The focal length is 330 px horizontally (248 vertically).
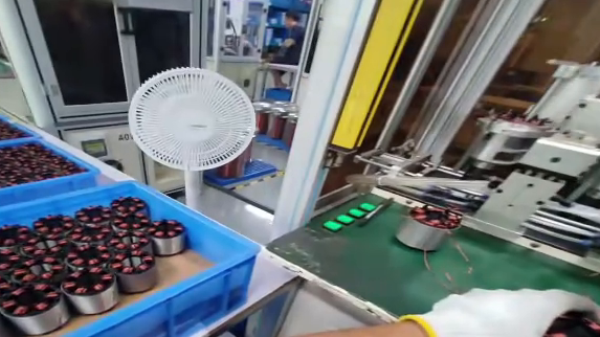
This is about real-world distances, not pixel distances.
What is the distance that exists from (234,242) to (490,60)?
0.985 meters

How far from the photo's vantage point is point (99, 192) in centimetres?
55.8

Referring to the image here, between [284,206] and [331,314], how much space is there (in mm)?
416

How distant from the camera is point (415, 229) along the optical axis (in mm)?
460

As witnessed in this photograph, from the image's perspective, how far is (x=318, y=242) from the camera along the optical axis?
431 millimetres

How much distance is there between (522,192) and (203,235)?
1.469 ft

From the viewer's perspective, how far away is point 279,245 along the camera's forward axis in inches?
16.06

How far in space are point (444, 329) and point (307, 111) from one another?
42.5 centimetres

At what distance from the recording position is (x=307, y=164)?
573mm

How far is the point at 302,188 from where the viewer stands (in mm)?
589

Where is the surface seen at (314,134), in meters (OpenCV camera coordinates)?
(0.018, -0.064, 0.550)

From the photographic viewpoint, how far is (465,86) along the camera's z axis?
111.8 centimetres

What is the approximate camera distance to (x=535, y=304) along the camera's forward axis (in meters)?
0.281

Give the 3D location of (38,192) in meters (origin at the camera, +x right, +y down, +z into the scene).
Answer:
(-0.612, 0.063, 0.695)

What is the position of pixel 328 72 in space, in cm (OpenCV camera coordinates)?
(3.2, -16.0, 50.9)

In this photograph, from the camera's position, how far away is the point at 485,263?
51.9 cm
